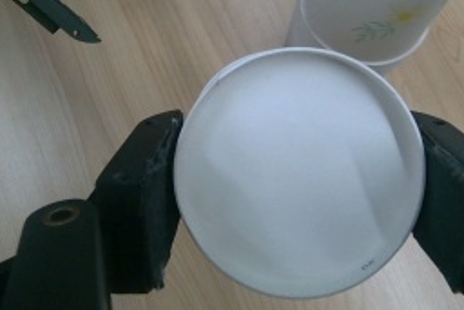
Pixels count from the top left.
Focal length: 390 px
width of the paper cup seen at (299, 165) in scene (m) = 0.054
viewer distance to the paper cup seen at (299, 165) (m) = 0.088
